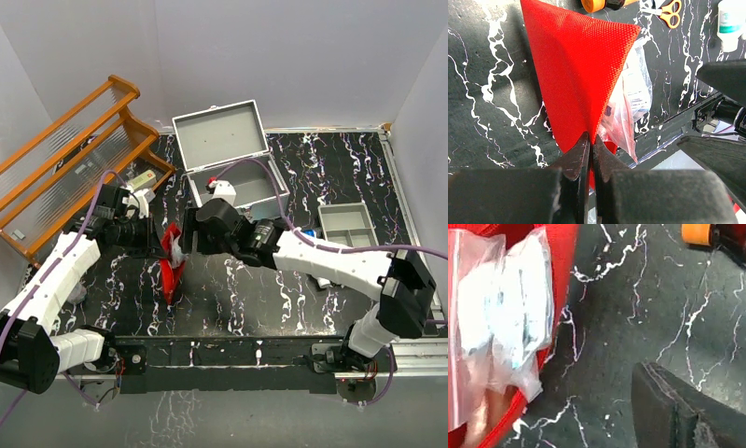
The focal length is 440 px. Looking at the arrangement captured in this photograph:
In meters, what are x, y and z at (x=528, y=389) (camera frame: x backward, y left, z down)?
(-0.192, 0.031, 0.024)

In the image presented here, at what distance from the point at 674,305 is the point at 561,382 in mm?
101

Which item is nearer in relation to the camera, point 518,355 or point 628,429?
point 518,355

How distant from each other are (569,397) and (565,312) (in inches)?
2.51

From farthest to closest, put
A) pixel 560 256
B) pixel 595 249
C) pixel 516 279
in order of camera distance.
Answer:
pixel 595 249, pixel 560 256, pixel 516 279

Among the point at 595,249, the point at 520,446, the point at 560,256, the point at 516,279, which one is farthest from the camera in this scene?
the point at 520,446

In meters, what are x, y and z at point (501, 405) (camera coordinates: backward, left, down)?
(-0.219, 0.049, 0.035)

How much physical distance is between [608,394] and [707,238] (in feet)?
0.42

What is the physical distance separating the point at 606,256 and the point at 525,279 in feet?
0.47

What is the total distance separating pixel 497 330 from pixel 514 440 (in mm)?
193

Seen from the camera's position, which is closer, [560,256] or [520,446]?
[560,256]

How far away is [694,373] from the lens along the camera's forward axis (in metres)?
0.29

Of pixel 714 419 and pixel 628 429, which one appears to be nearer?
pixel 714 419

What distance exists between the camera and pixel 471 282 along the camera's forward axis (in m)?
0.17

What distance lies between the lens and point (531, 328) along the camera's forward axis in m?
0.18

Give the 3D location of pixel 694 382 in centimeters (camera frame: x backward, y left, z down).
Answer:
(-29.5, -6.3, 3.1)

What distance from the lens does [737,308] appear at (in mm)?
282

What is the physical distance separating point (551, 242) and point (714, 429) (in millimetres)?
125

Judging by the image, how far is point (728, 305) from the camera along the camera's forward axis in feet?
0.93

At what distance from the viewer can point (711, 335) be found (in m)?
0.29

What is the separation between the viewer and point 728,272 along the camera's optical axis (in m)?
0.28

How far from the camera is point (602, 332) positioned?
31.4 centimetres

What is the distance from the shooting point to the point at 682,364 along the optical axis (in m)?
0.30
